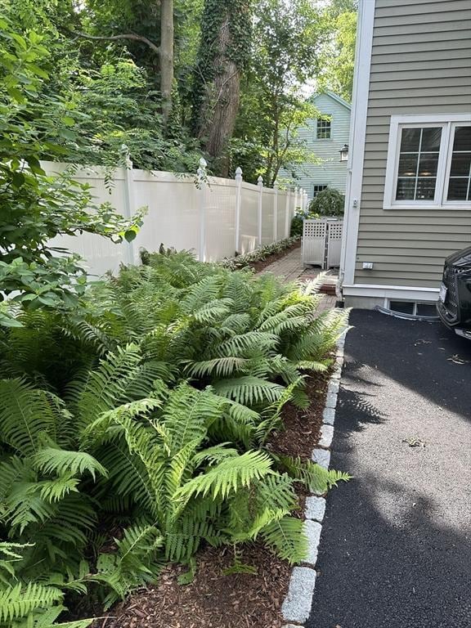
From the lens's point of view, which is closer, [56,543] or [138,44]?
[56,543]

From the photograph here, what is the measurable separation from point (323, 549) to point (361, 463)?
807mm

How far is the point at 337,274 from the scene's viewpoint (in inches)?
353

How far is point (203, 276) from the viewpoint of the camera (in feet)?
13.9

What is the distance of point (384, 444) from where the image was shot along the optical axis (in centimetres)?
288

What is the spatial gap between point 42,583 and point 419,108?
6579 millimetres

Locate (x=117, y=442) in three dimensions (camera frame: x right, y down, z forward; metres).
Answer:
(-0.58, 0.64, 2.05)

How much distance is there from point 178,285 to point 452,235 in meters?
4.22

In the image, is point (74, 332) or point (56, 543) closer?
point (56, 543)

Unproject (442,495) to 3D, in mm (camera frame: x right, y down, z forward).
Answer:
(1171, 1028, 2346)

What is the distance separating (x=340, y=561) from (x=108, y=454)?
1199 millimetres

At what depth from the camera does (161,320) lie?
2785mm

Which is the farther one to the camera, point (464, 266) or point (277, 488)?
point (464, 266)

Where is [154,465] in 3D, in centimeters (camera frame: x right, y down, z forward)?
(-37, 68, 187)

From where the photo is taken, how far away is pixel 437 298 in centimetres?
616

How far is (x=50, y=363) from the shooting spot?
2594 mm

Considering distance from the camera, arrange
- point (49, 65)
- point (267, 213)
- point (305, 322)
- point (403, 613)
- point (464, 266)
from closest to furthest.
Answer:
1. point (403, 613)
2. point (49, 65)
3. point (305, 322)
4. point (464, 266)
5. point (267, 213)

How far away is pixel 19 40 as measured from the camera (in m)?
1.59

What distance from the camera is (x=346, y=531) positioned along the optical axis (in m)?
2.08

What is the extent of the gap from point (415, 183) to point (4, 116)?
5592mm

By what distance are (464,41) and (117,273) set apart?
17.9 feet

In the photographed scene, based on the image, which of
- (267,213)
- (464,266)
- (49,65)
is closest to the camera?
(49,65)

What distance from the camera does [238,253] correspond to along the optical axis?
1004 cm
